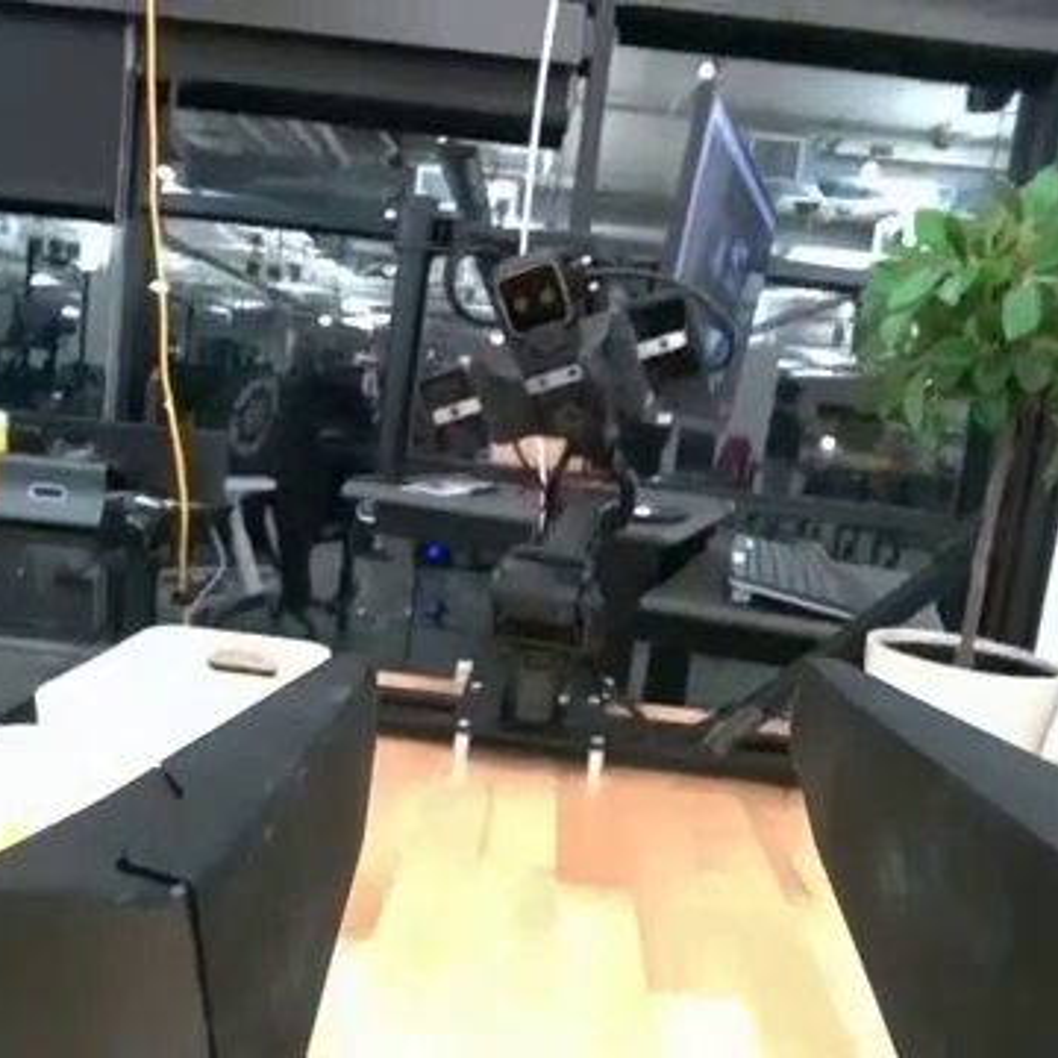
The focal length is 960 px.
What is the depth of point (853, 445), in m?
3.413
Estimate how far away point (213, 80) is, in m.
3.271
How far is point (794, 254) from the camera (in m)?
3.684
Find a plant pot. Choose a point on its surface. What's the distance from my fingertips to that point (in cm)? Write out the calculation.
Where the fingertips would meet: at (593, 706), depth ≈ 11.0 cm
Plant pot: at (1003, 695), depth ≈ 62.4 cm
Ahead = object depth − fingertip depth = 62.4 − 11.0 = 51.4 cm
Right of the fingertips ≈ 31.9 cm
Down from the fingertips ≈ 8.4 cm
Total distance = √(ahead² + right² + down²) = √(51.4² + 31.9² + 8.4²) = 61.1 cm
